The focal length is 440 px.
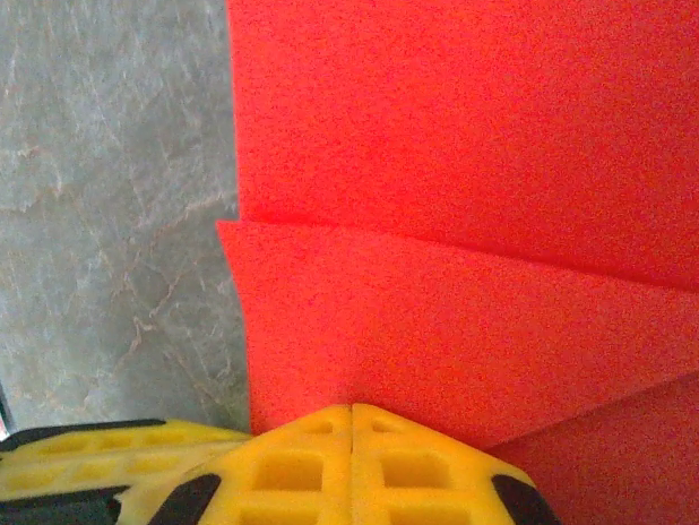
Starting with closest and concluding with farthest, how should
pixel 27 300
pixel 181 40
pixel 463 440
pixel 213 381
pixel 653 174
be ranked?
pixel 653 174, pixel 463 440, pixel 181 40, pixel 213 381, pixel 27 300

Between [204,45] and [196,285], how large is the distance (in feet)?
0.20

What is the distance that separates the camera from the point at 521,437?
7.0cm

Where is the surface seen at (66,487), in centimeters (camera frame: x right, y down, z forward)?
(-5.8, 4.6, 9.1)

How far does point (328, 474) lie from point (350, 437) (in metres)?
0.01

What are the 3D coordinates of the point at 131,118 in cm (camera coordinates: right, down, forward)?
(-6.3, -4.2, 12.7)

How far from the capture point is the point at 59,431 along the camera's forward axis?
0.12 meters

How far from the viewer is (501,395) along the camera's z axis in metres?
0.07

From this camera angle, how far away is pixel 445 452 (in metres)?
0.07

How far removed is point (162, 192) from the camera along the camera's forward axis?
0.12 m

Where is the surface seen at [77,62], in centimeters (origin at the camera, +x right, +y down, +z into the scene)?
(-8.7, -6.4, 14.1)

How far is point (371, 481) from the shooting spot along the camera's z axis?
0.06m

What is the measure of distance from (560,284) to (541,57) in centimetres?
3.1

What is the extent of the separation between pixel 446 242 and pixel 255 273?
0.05 m

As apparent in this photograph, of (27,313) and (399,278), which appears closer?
(399,278)

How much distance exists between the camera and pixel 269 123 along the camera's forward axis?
0.297ft

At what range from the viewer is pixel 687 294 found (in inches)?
2.06

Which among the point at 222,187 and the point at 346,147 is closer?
the point at 346,147

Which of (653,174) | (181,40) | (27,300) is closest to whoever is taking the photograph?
(653,174)

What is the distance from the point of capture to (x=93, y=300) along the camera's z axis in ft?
0.56

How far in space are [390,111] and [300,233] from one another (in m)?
0.03

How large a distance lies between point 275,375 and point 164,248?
53 mm

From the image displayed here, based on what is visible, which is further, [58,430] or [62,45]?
[62,45]
